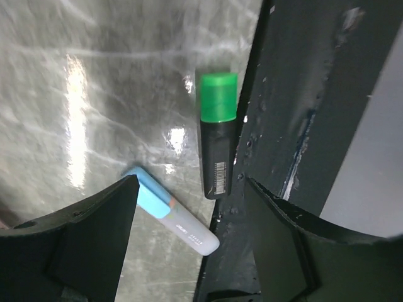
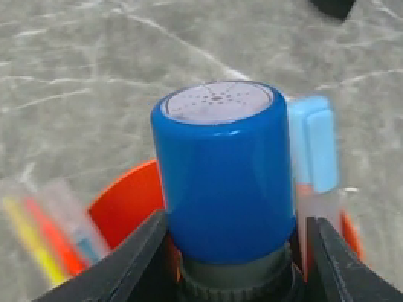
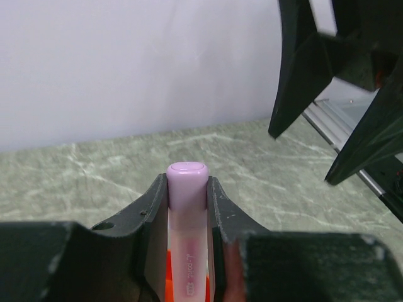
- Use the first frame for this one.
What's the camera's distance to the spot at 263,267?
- The range from the camera to the spot at 263,267 is 0.107m.
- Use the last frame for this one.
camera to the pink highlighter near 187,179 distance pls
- The camera is separated from the pink highlighter near 187,179 by 0.129m.
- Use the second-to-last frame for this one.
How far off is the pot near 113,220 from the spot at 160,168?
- The distance of the spot at 160,168 from the pot near 113,220 is about 0.219m.
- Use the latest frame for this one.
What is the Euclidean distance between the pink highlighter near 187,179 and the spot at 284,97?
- Between the pink highlighter near 187,179 and the spot at 284,97, the distance is 0.122m.
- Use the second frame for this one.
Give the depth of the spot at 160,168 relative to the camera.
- Along the camera's viewing axis, the spot at 160,168 is 0.120m out.
